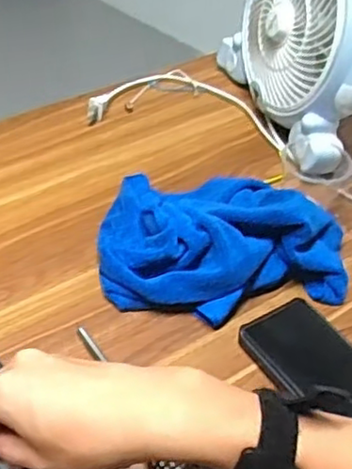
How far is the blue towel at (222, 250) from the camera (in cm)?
63.0
